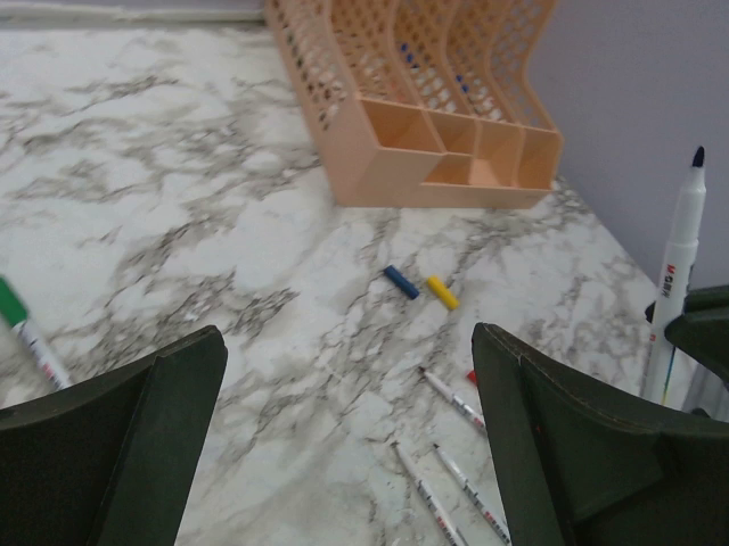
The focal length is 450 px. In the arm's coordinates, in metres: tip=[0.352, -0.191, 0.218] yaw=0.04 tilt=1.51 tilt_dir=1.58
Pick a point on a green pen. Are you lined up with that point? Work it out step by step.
Green pen: pixel (14, 312)
Where the gripper would land if lowered vertically: (222, 466)
Gap right in the picture ≈ -0.144 m
Gap up in the picture ≈ 0.072 m
Picture right, in the arm's axes = (cos(yaw), sin(yaw)) = (cos(0.04), sin(0.04)) = (0.999, 0.040)
Picture up, in the arm's axes = (-sin(yaw), cos(yaw)) = (-0.040, 0.999)
Move = gap right × picture right + gap up × picture up = -0.144 × (0.999, 0.040) + 0.072 × (-0.040, 0.999) = (-0.147, 0.066) m
Goal = tip + move = (0.352, -0.191) + (-0.147, 0.066) = (0.205, -0.125) m
Distance to move = √((-0.147)² + 0.066²) = 0.161 m
Lined up (within 0.02 m)? 0.161 ≥ 0.02, so no
